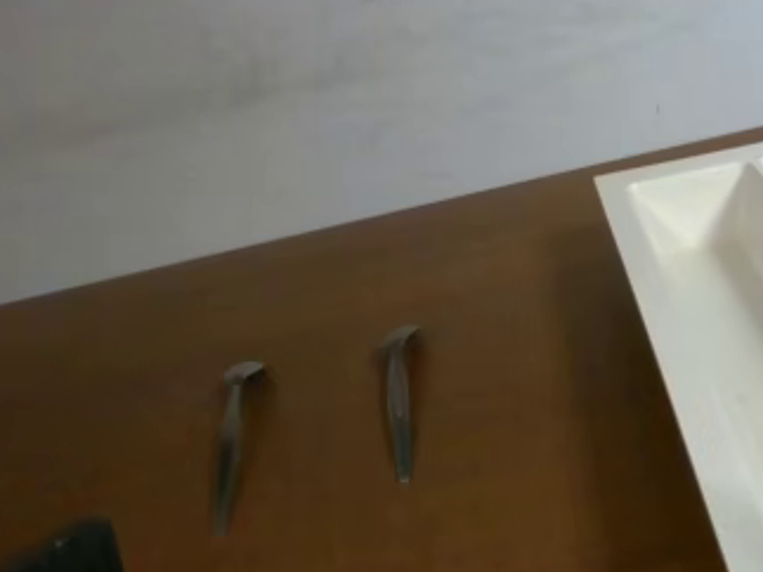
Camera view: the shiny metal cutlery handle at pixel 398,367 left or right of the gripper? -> The shiny metal cutlery handle at pixel 398,367? left.
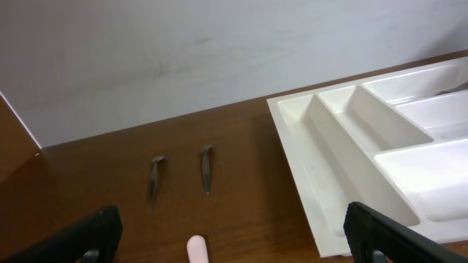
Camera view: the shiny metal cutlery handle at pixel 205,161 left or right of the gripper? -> The shiny metal cutlery handle at pixel 205,161? left.
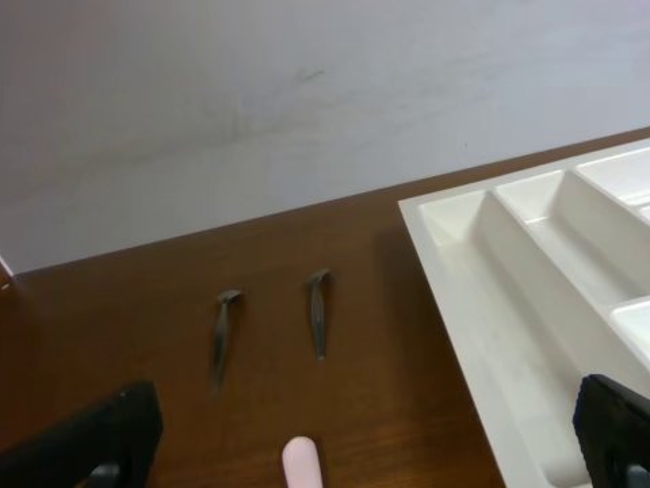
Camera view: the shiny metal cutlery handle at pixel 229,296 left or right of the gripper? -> The shiny metal cutlery handle at pixel 229,296? left.
